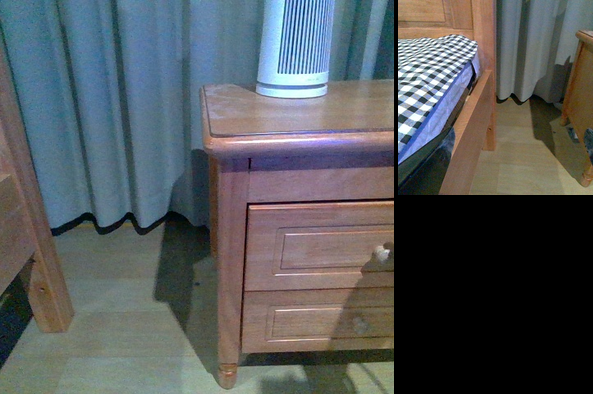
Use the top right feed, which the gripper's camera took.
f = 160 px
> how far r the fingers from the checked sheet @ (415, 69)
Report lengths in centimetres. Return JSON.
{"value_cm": 25.1}
